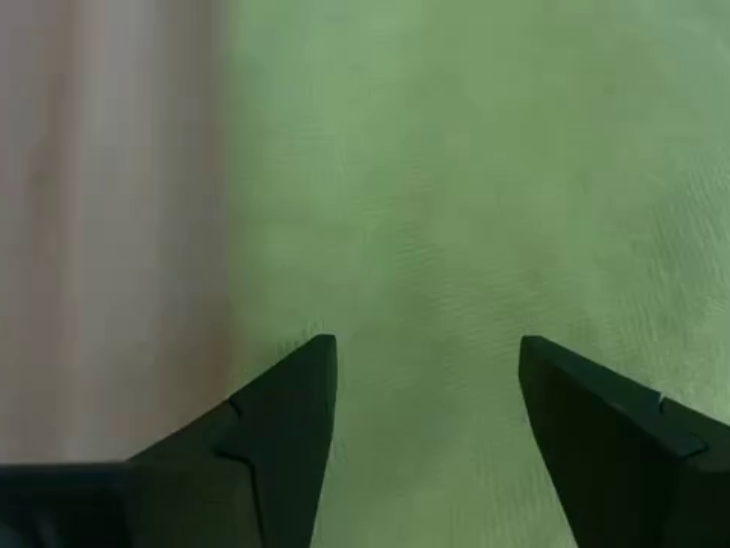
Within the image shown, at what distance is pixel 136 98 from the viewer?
0.12 metres

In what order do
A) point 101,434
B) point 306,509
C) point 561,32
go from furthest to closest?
point 561,32, point 101,434, point 306,509

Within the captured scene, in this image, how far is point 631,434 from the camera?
6.6 centimetres

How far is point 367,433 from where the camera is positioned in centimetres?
12.1

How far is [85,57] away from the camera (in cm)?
12.3

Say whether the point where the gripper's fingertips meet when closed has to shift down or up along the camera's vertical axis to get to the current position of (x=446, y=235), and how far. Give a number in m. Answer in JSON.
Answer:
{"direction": "up", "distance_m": 0.029}

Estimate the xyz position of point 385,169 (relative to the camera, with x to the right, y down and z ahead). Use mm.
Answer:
(5, -27, 128)

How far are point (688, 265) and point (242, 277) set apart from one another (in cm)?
12.2

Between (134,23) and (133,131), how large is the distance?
0.03m

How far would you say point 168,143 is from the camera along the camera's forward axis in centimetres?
12.3

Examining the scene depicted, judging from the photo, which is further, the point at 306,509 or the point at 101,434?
the point at 101,434

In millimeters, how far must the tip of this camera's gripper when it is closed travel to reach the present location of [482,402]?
26

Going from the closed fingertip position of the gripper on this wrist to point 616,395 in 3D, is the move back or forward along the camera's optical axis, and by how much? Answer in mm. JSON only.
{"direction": "back", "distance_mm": 33}

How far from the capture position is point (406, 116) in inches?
5.13

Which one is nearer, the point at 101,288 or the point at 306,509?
the point at 306,509

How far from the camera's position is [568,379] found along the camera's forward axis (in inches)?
3.27

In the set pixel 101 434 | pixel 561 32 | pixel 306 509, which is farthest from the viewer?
pixel 561 32

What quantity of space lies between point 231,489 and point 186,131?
9.7 cm

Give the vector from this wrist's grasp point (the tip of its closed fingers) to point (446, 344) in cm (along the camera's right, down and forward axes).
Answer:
(0.4, -0.1, 1.7)

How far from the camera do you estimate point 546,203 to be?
0.434ft

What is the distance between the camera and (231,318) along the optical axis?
12.1 centimetres

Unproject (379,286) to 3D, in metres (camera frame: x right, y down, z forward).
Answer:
(0.004, 0.003, 0.125)

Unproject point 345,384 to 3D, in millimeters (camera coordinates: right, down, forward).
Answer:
(-4, 27, 122)

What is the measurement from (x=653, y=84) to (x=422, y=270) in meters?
0.09

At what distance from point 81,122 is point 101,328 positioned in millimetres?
49

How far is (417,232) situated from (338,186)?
23 millimetres

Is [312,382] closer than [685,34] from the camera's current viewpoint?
Yes
